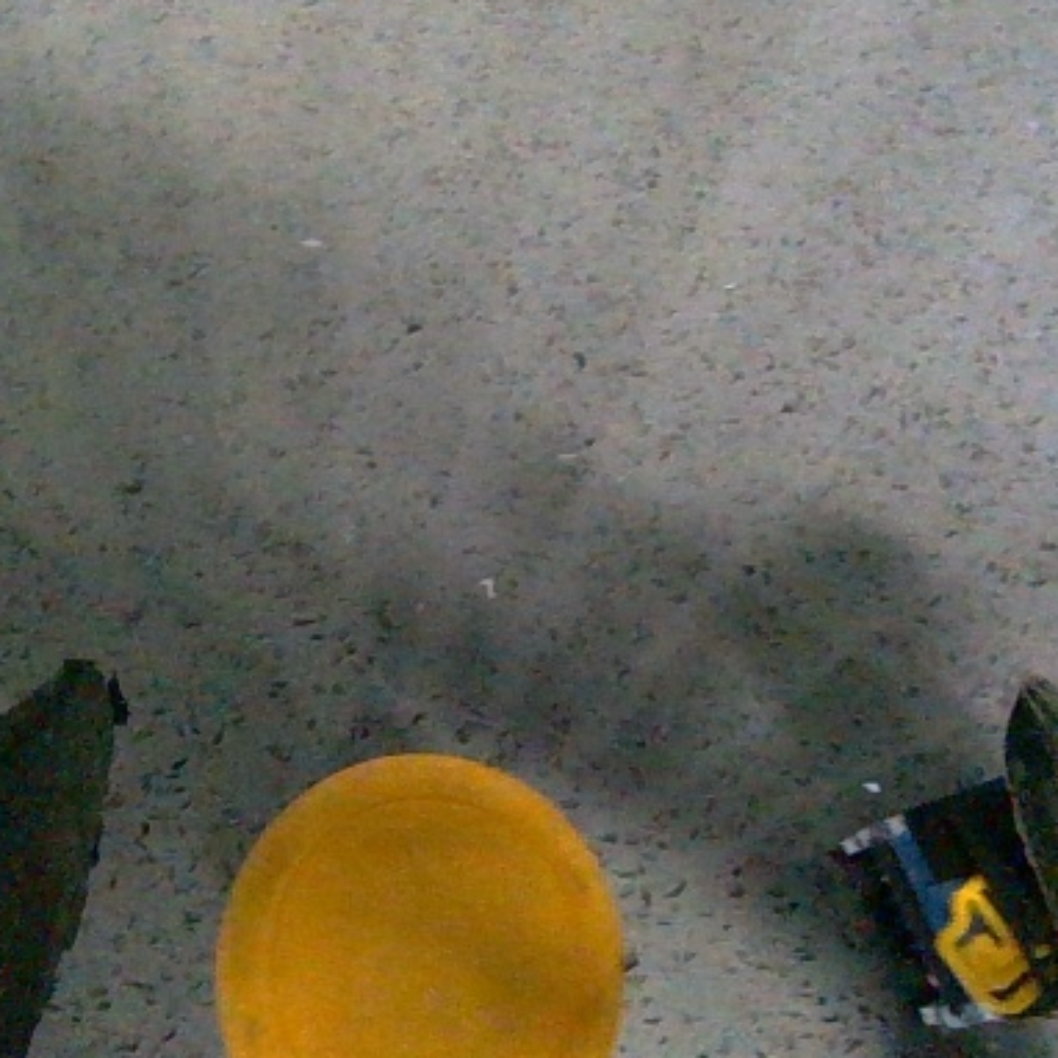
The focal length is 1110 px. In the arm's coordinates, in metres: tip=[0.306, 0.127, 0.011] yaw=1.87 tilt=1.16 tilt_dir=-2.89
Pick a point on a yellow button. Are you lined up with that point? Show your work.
Yellow button: pixel (419, 940)
Spot straight below the gripper: (523, 751)
Offset right in the picture: about -0.011 m
Offset up in the picture: about -0.019 m
Picture right, in the arm's axes = (cos(yaw), sin(yaw)) = (cos(1.87), sin(1.87)) = (-0.295, 0.956)
Picture up, in the arm's axes = (-sin(yaw), cos(yaw)) = (-0.956, -0.295)
Move = offset right * picture right + offset up * picture up = -0.011 * (-0.295, 0.956) + (-0.019) * (-0.956, -0.295) = (0.021, -0.005) m
New position = tip + move = (0.306, 0.127) + (0.021, -0.005) = (0.327, 0.122) m
Length of the move = sqrt(0.021^2 + (-0.005)^2) = 0.022 m
Lined up (within 0.02 m)? 0.022 >= 0.02, so no
